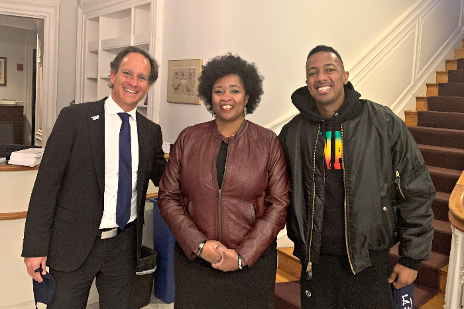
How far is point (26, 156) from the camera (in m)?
2.619
